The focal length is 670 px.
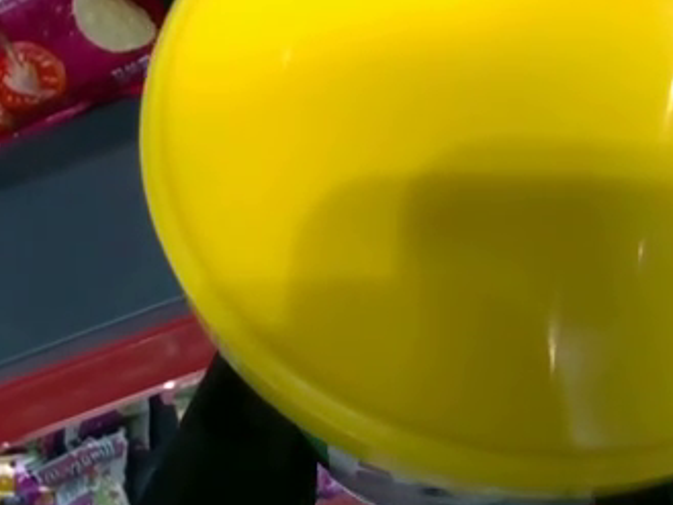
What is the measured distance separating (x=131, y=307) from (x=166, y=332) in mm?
28

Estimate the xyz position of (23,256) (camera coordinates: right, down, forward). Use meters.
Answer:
(-0.180, 0.003, 0.398)

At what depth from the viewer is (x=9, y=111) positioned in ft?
1.462

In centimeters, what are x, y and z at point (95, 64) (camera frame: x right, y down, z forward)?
(-15.1, -11.8, 43.1)

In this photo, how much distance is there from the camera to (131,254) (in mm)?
378

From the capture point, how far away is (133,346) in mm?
346

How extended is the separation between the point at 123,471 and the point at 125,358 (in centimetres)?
42.5

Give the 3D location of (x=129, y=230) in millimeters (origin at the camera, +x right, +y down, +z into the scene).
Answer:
(-117, -12, 390)

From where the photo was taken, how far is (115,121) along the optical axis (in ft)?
1.460

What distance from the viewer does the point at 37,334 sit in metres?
0.363

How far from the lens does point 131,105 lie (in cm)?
45.2

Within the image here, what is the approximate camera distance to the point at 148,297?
1.178 feet

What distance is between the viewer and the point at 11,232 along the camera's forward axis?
412 millimetres

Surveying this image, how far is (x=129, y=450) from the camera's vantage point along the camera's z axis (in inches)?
29.60
